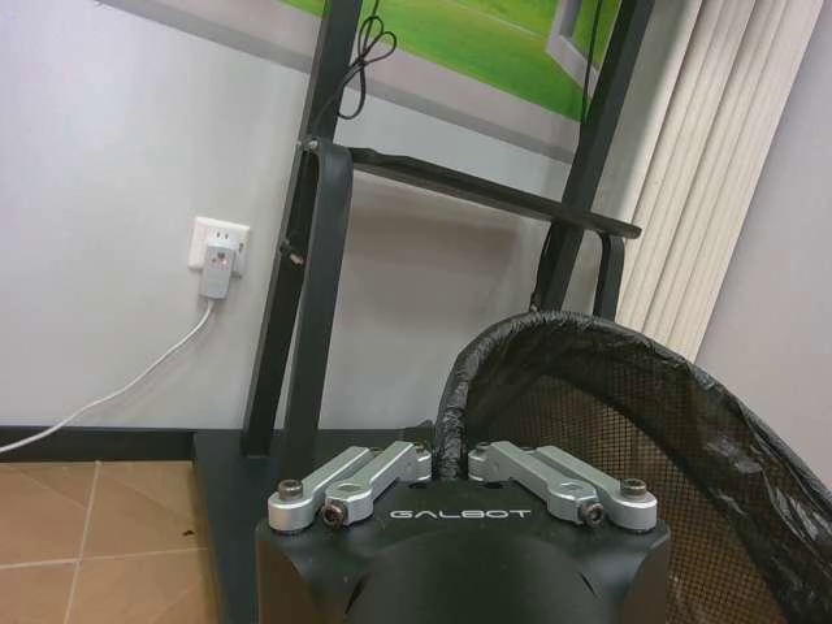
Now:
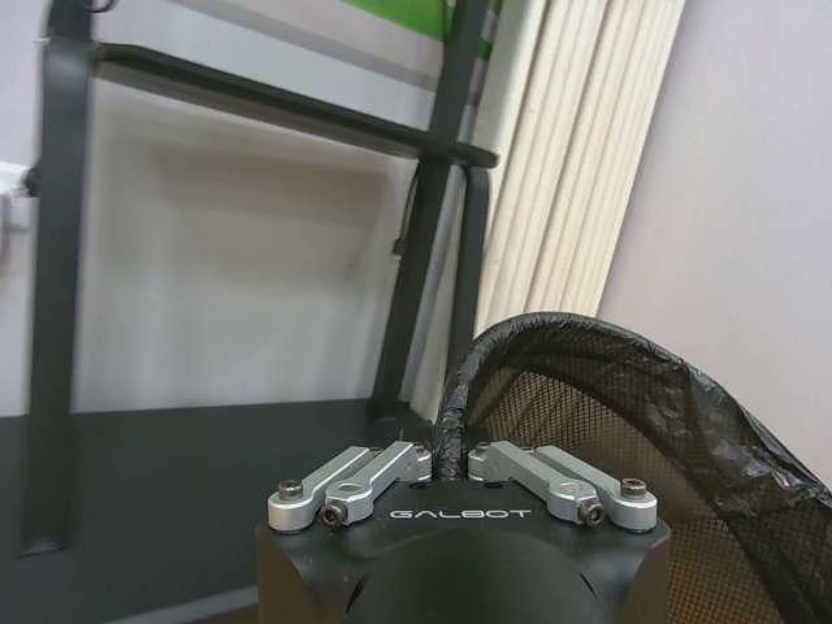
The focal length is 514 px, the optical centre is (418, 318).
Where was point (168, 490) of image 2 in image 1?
hidden
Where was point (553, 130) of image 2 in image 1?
[671, 198]
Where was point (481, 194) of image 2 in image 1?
[617, 258]
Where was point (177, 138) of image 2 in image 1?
[359, 202]
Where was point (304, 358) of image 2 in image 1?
[435, 390]
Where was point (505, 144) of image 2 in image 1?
[630, 210]
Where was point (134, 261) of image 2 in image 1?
hidden
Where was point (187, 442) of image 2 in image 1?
hidden
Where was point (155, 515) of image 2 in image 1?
hidden
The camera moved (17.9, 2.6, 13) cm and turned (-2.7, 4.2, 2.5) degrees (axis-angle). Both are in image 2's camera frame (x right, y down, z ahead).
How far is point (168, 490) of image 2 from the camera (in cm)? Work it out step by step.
Match in image 1: hidden, so can't triangulate
Estimated depth: about 64.8 cm
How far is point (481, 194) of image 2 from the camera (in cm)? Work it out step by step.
Match in image 1: (617, 258)
Lens distortion: small
With the camera's turn undone = (617, 258) rotated by (2.7, -4.2, -2.5) degrees = (573, 227)
Shift in x = 573 - 481 = 92 px
Pixels from centre = 573 - 418 = 155 px
Depth = (focal length * move right - pixels from centre * move ahead) / shift = (514 * 17.9 - 155 * 13) / 92 = (9200.6 - 2015) / 92 = 7185.6 / 92 = 78.1 cm
